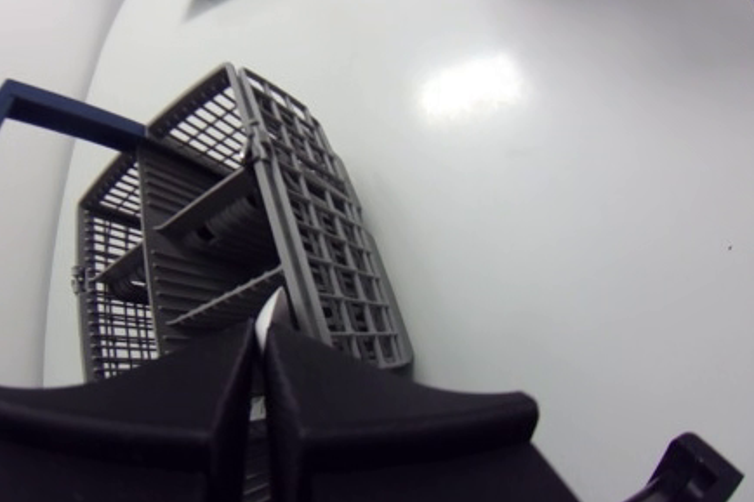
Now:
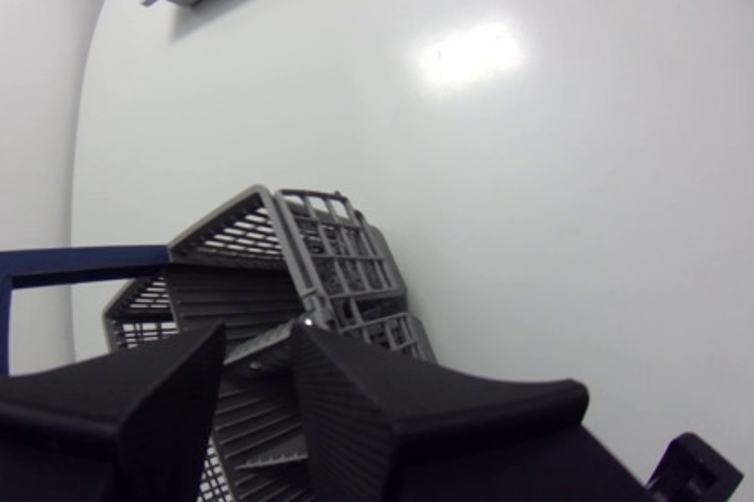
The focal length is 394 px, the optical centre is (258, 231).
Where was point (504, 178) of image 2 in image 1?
[456, 114]
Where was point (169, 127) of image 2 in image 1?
[170, 90]
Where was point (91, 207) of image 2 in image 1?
[87, 165]
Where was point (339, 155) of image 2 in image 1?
[313, 102]
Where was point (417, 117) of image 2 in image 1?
[383, 70]
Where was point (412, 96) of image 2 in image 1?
[381, 54]
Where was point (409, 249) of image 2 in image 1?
[367, 176]
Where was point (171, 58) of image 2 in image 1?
[183, 34]
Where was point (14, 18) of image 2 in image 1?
out of view
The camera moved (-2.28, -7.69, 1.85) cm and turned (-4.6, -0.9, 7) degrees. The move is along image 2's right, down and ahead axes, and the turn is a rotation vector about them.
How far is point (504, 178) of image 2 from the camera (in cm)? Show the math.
In image 1: (456, 114)
Lens distortion: too large to triangulate
Estimated depth ≈ 19.5 cm
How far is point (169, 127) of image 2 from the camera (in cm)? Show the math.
In image 1: (170, 90)
Lens distortion: too large to triangulate
Estimated depth ≈ 40.8 cm
